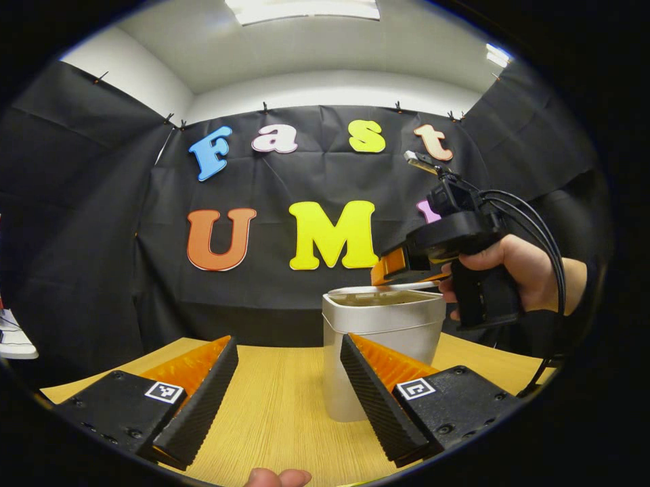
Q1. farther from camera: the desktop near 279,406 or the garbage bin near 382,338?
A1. the desktop

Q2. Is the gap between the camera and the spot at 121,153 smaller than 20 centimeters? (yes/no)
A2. no

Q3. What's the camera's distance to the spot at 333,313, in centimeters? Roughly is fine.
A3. 30 centimeters

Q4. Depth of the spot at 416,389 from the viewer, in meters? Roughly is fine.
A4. 0.07 meters

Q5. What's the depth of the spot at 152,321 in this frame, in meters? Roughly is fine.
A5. 0.63 meters

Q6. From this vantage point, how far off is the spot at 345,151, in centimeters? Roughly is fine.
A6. 90 centimeters

